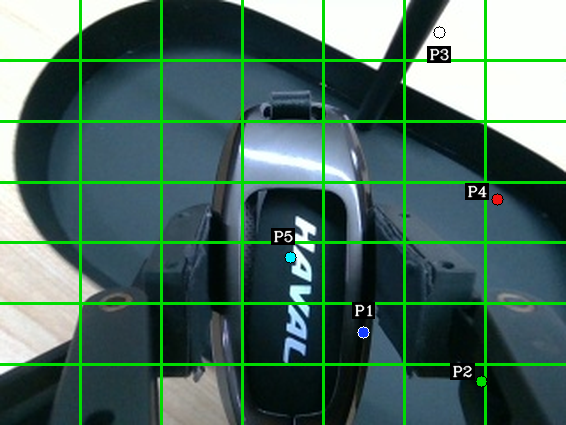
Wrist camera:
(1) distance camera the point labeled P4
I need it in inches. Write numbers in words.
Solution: Eight inches.
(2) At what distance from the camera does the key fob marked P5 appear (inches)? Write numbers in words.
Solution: Three inches.
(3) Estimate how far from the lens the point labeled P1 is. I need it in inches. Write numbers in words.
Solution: Three inches.
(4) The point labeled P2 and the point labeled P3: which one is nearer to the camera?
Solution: The point labeled P2.
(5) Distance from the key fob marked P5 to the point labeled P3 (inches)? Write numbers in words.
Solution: Eight inches.
